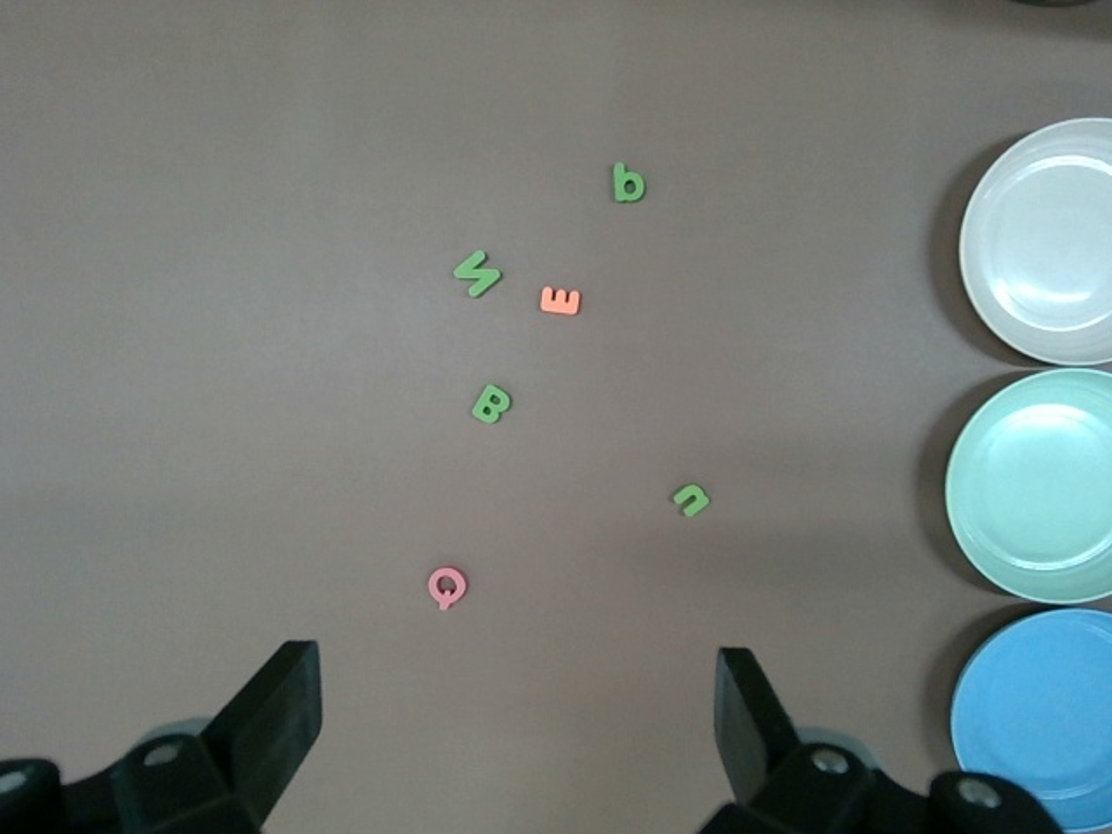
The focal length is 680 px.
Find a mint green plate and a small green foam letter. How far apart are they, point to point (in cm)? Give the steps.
Mint green plate: pixel (1029, 476), depth ≈ 57.6 cm
Small green foam letter: pixel (692, 499), depth ≈ 59.1 cm
Offset across the image ≈ 29.0 cm
Depth offset = 59.1 − 57.6 = 1.5 cm
Straight-line distance = √(offset across the image² + depth offset²) = √(29.0² + 1.5²) = 29.0 cm
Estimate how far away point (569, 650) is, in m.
0.606
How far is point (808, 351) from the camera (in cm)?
58.1
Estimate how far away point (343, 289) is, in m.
0.592
